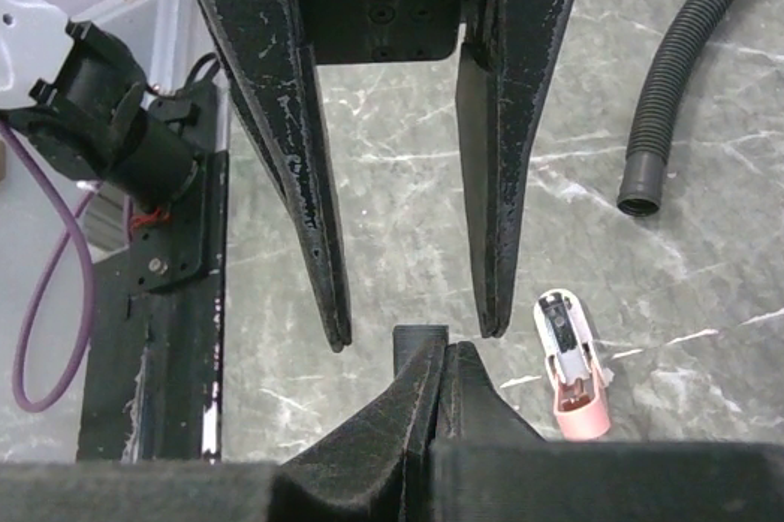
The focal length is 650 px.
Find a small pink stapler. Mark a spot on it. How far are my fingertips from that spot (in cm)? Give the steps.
Where the fingertips would meet: at (448, 357), depth ~ 14.9 cm
Small pink stapler: at (579, 379), depth ~ 34.1 cm
Forward = object depth - fingertip depth = 34.1 - 14.9 = 19.2 cm
Right of the fingertips ~ 6.1 cm
Down from the fingertips ~ 3.6 cm
Total distance = sqrt(forward**2 + right**2 + down**2) = sqrt(19.2**2 + 6.1**2 + 3.6**2) = 20.5 cm
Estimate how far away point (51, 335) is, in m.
0.52
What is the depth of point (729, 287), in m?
0.35
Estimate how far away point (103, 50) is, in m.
0.43
